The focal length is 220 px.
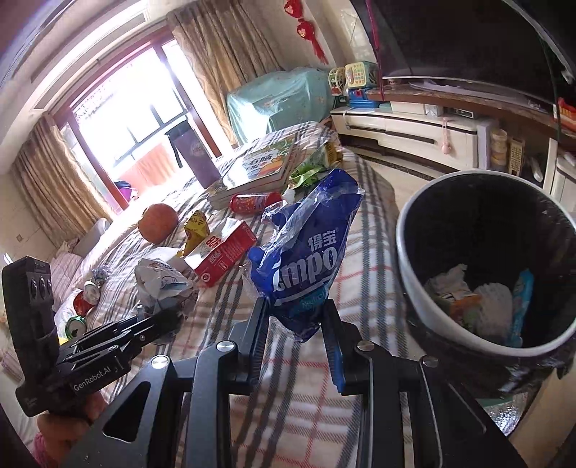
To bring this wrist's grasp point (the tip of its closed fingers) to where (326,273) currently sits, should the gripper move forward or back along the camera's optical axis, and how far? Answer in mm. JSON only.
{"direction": "back", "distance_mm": 20}

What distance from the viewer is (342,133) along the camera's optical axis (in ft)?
5.018

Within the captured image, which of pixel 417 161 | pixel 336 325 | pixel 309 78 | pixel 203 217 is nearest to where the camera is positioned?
pixel 336 325

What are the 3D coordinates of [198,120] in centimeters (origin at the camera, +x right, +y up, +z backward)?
(-108.1, 146.7, -208.7)

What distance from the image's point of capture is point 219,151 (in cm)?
239.4

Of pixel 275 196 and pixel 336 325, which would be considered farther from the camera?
pixel 275 196

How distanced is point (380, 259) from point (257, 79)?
99.19 inches

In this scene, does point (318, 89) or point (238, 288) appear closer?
point (238, 288)

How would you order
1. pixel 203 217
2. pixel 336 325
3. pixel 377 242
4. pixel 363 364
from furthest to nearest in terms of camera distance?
pixel 203 217 → pixel 377 242 → pixel 336 325 → pixel 363 364

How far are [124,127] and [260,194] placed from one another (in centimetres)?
415.2

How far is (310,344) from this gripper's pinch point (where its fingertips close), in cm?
4.6

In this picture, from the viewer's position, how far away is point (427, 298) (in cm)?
11.4

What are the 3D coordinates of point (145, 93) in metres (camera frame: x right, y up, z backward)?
(-2.463, 2.572, -2.413)

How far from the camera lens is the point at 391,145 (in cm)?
116.8

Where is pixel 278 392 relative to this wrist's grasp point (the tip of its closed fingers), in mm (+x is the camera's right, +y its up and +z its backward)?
(-12, -71, -9)

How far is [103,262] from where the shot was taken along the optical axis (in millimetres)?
545

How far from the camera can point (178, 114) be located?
2967mm

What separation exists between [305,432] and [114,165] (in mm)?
4402

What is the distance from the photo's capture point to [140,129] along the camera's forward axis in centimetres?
276.0

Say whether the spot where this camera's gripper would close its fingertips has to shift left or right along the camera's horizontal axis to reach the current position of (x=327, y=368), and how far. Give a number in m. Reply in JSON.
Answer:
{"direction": "right", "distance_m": 0.023}

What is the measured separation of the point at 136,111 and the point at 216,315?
4.222 m

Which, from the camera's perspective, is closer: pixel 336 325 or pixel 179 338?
pixel 336 325

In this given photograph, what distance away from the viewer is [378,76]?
106.0cm

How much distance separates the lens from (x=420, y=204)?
0.188m

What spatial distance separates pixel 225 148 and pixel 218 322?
8.543 ft

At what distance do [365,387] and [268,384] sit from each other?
0.355 feet

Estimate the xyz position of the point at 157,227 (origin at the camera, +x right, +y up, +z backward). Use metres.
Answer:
(-0.287, 0.042, -0.406)
